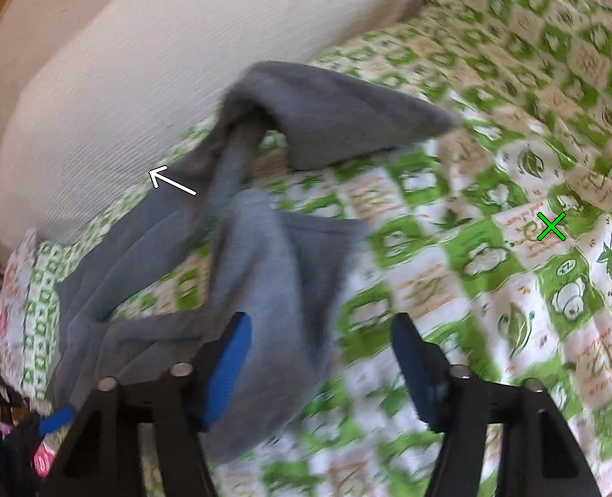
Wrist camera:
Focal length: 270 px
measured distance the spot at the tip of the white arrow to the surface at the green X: 54.8 centimeters
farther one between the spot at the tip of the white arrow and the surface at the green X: the spot at the tip of the white arrow
